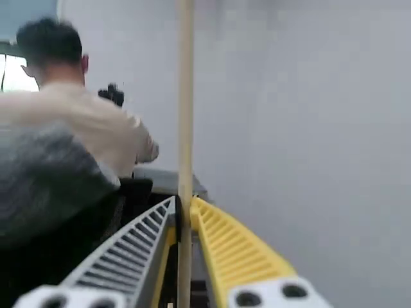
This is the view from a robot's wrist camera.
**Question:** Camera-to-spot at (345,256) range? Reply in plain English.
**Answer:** Somewhere near 89.0cm.

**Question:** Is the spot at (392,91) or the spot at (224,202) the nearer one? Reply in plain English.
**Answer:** The spot at (392,91) is closest.

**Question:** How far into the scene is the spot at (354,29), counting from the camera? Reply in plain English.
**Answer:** Looks like 99.0cm.

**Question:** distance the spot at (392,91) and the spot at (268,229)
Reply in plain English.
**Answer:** ~73.6cm

